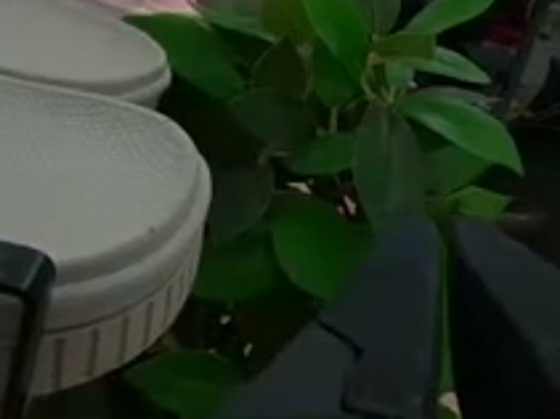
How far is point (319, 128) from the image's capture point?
27.9 cm

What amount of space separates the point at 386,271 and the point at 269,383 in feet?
0.08

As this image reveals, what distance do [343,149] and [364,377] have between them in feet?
0.68

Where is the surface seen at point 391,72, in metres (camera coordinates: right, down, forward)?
(0.037, -0.045, 0.280)

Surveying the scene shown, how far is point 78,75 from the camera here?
0.23m

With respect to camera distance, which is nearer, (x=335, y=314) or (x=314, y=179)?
(x=335, y=314)

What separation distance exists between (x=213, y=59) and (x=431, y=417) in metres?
0.25

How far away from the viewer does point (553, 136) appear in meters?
0.54

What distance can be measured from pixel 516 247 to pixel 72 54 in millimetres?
175

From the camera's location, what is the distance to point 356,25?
0.29 m

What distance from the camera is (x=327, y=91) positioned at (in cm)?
27.7

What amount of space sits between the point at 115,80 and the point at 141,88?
1.2 centimetres

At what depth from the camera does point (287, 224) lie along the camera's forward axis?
268 millimetres

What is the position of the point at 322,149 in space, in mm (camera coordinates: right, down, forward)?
(14, -19, 270)

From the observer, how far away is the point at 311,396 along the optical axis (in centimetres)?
6.4

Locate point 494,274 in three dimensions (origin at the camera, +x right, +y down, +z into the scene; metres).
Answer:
(0.022, 0.006, 0.086)

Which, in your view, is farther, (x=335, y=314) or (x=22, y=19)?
(x=22, y=19)

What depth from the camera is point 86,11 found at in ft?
0.91

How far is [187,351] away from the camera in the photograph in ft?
0.93
